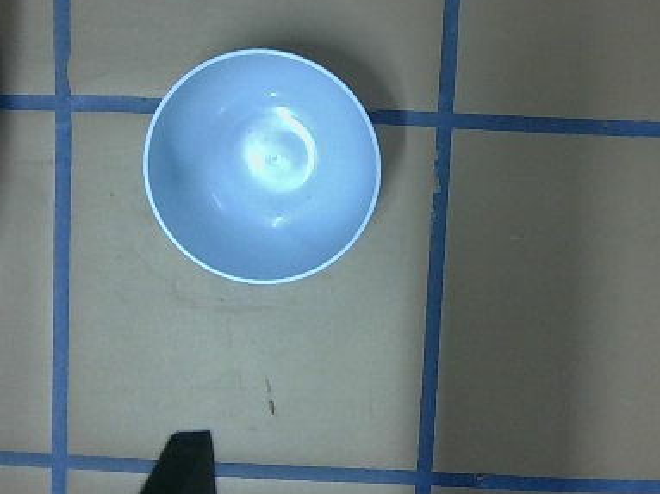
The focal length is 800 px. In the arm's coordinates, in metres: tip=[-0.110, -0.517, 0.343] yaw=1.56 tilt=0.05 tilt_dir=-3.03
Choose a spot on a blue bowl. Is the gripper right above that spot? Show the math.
Blue bowl: at (261, 145)
Where the gripper would land: (418, 213)
Error right in the picture ≈ -0.099 m
Error up in the picture ≈ 0.046 m
Picture right, in the arm's axes = (cos(yaw), sin(yaw)) = (cos(1.56), sin(1.56)) = (0.011, 1.000)
Picture up, in the arm's axes = (-sin(yaw), cos(yaw)) = (-1.000, 0.011)
Move = error right · picture right + error up · picture up = -0.099 · (0.011, 1.000) + 0.046 · (-1.000, 0.011) = (-0.047, -0.098) m
New position = tip + move = (-0.110, -0.517) + (-0.047, -0.098) = (-0.157, -0.615) m
Length of the move = √((-0.047)² + (-0.098)²) = 0.109 m
Lined up (within 0.02 m)? 0.109 ≥ 0.02, so no
